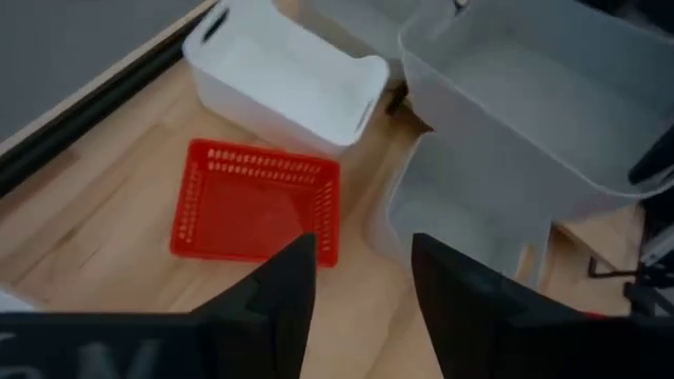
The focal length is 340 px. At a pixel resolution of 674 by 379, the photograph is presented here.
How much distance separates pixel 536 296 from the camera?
0.219 feet

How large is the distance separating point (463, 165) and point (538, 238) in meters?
0.125

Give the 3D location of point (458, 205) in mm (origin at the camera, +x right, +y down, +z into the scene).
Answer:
(165, 18, 472)

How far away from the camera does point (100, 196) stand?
33.2 cm

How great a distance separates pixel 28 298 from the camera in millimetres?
289

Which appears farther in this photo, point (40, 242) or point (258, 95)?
point (258, 95)

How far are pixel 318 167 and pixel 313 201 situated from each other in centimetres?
4.9

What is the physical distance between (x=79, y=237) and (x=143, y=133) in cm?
12.1

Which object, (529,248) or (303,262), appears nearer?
(303,262)

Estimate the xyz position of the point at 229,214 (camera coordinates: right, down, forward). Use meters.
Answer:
(-0.119, 0.023, 0.368)

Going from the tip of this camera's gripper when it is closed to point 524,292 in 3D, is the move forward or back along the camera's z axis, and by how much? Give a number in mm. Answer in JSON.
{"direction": "back", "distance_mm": 41}

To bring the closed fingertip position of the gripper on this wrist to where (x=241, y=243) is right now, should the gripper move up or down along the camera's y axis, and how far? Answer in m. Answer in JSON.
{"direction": "down", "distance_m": 0.035}

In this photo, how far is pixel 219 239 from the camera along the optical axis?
0.356m

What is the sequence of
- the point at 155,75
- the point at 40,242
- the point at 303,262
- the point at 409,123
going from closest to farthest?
1. the point at 303,262
2. the point at 40,242
3. the point at 155,75
4. the point at 409,123

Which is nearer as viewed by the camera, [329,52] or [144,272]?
[144,272]

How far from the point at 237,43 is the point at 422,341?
0.423 meters

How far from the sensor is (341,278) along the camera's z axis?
38.7 centimetres

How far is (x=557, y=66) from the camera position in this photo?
1.325 feet

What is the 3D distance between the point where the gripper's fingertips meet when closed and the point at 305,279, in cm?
3.2

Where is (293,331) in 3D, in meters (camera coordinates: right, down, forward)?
(-0.010, 0.030, 0.073)

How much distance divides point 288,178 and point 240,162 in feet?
0.183

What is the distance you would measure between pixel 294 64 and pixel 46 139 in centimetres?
27.7

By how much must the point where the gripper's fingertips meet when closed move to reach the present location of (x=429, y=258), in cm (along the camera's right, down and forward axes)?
(1.4, -0.1, -1.8)

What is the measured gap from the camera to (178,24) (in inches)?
15.92

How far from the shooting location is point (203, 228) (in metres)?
0.354

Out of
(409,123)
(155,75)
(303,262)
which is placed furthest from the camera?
(409,123)

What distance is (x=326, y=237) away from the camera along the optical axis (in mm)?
355
